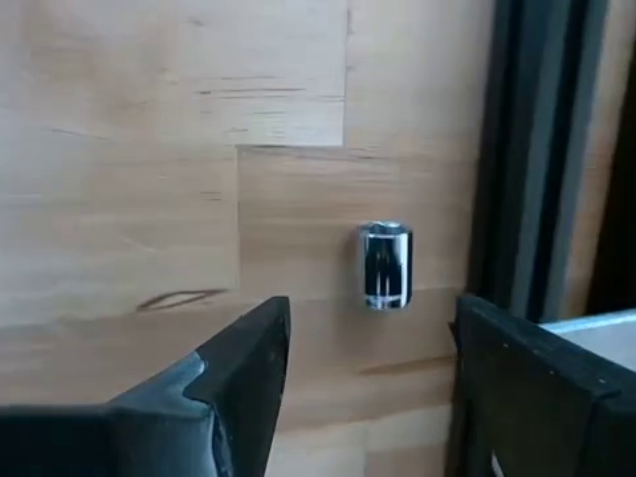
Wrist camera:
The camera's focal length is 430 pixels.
The depth of the small chrome socket near (386, 265) is 4.8 inches.
The Euclidean distance from the small chrome socket near (386, 265) to the spot at pixel (200, 180) measures 2.2 inches.
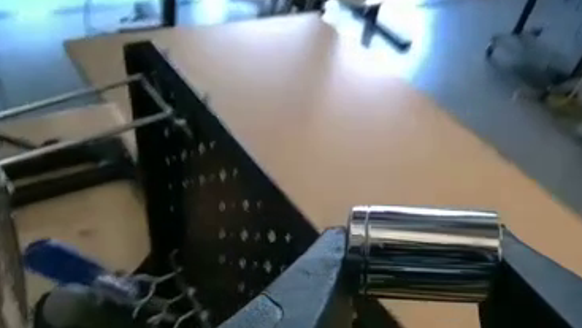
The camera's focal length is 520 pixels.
The depth of the peg board near (224, 232) is 12.3 inches.
The Euclidean distance from the shiny metal cylinder near (425, 252) to the peg board near (224, 232) measures 9.3 inches.
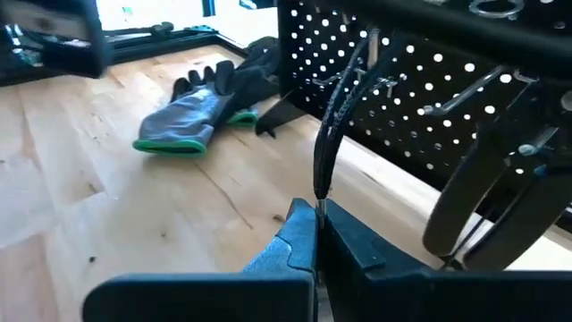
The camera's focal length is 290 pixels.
The depth of the spot at pixel (352, 196) is 11.8 inches.
The Euclidean distance from the board near (429, 81) to the spot at pixel (125, 80) measures 18.7 inches.
